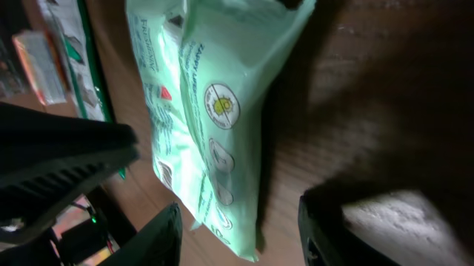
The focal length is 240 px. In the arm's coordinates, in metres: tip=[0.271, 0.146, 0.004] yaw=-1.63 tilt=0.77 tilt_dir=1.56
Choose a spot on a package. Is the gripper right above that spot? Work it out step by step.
Package: at (212, 44)
Going straight down, the gripper lands at: (239, 215)
Gap right in the image ≈ -0.004 m
Gap up in the image ≈ 0.066 m
Image right, in the arm's axes = (cos(yaw), sin(yaw)) = (cos(-1.63), sin(-1.63)) = (-0.059, -0.998)
Image up, in the arm's axes = (-sin(yaw), cos(yaw)) = (0.998, -0.059)
Move = gap right × image right + gap up × image up = -0.004 × (-0.059, -0.998) + 0.066 × (0.998, -0.059) = (0.066, 0.000) m
New position = tip + move = (0.271, 0.146) + (0.066, 0.000) = (0.337, 0.146) m
Distance to move = √(0.066² + 0.000²) = 0.066 m
Lined up (within 0.02 m)? 0.066 ≥ 0.02, so no
